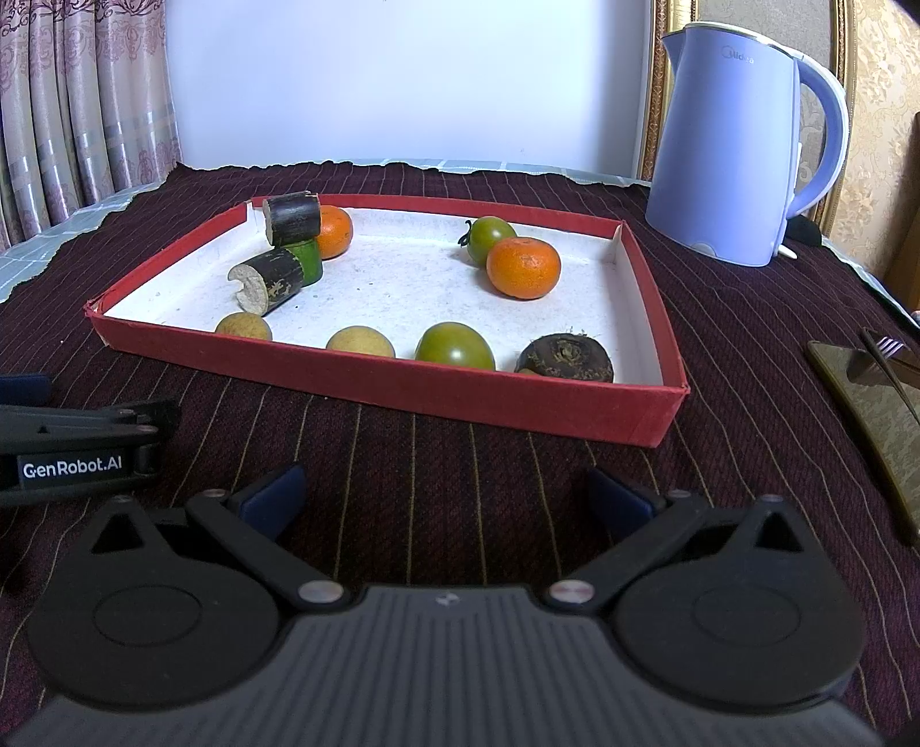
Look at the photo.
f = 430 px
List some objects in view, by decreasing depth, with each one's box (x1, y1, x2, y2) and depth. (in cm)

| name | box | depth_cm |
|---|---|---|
| light blue electric kettle | [646, 22, 849, 267] | 30.5 |
| green tomato | [459, 216, 517, 267] | 27.0 |
| black cut vegetable piece | [263, 191, 321, 247] | 24.8 |
| black cut vegetable piece | [227, 248, 304, 316] | 22.8 |
| black cut vegetable piece | [515, 333, 614, 383] | 17.6 |
| green tomato | [415, 322, 495, 371] | 17.0 |
| red cardboard box lid | [85, 194, 689, 447] | 15.4 |

